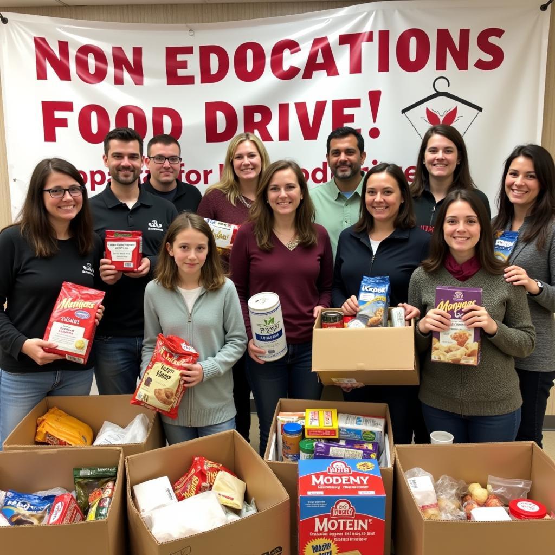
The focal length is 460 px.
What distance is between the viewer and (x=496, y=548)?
103 cm

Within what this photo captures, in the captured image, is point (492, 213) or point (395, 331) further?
point (492, 213)

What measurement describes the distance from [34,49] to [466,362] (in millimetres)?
2900

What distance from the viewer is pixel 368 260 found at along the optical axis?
6.11 ft

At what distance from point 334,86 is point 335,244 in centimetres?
103

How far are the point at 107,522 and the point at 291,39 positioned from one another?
2.55 m

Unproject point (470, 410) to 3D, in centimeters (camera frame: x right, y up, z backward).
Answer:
(66, -45, -158)

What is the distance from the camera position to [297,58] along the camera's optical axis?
8.75 feet

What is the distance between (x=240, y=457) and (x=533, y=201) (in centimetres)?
153

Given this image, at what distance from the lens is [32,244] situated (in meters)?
1.70

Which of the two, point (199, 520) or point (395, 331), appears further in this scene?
point (395, 331)

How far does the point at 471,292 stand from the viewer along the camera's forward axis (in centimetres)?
142

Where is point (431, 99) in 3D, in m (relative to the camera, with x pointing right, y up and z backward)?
(0.88, 1.02, -2.65)

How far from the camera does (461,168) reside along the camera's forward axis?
216cm

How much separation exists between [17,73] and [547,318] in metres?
3.11

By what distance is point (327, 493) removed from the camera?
110 cm

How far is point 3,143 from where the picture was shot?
2.94 m

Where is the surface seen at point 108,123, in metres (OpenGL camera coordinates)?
(-1.03, 0.94, -2.81)

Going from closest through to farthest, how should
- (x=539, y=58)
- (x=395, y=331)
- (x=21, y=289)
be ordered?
(x=395, y=331), (x=21, y=289), (x=539, y=58)

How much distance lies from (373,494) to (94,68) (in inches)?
108

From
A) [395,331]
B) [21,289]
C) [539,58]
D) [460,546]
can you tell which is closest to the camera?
[460,546]

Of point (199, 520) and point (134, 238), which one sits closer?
point (199, 520)

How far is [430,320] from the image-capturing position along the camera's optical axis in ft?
4.74
